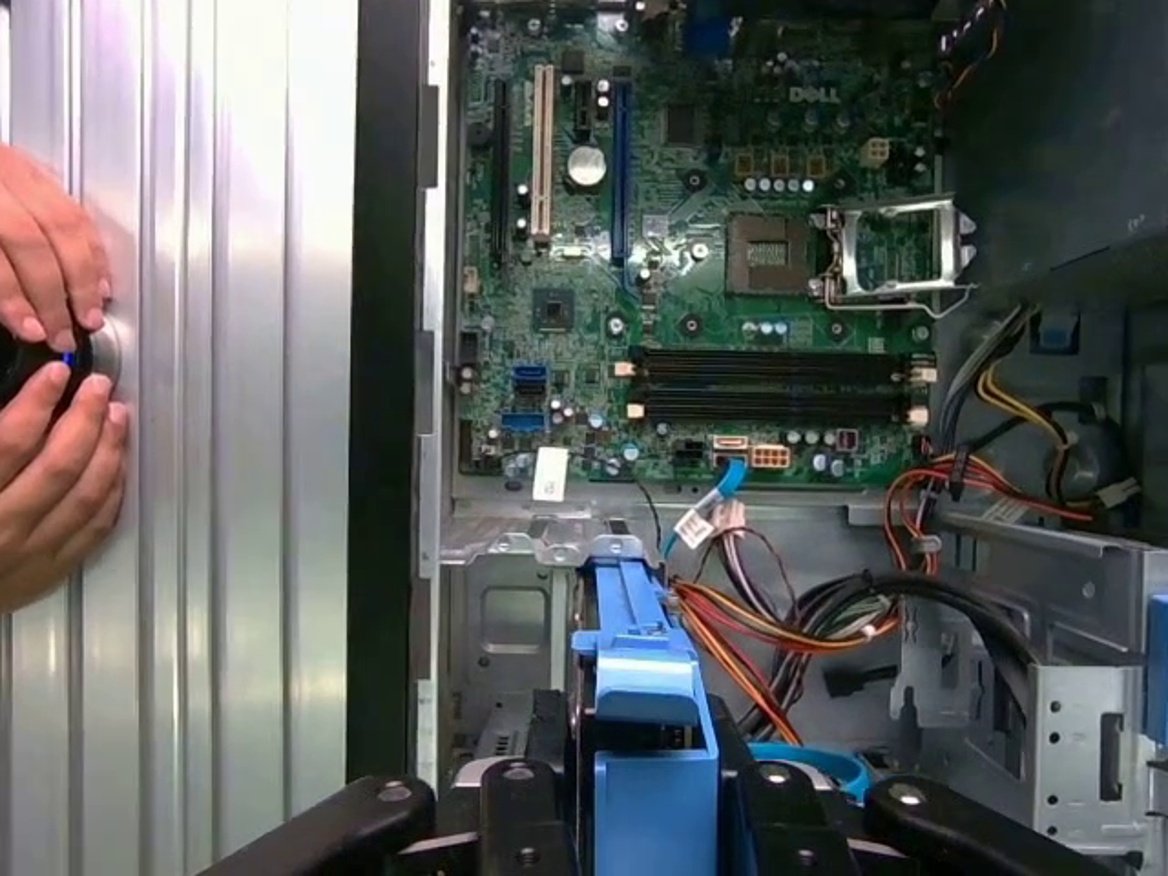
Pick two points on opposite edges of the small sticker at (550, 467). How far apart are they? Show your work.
True span ≈ 2.3 cm
Edges: (547, 500), (553, 447)
Apparent span = √((553 - 547)² + (500 - 447)²) = 53 px
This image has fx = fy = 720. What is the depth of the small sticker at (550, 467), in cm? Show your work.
Depth = focal length × true span / apparent span = 720 × 2.3 / 53 = 31.2 cm
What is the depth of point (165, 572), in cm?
39.3
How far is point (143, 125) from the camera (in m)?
0.389
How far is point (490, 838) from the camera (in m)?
0.091
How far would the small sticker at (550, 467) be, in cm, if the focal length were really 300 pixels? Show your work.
Depth = focal length × true span / apparent span = 300 × 2.3 / 53 = 13.0 cm
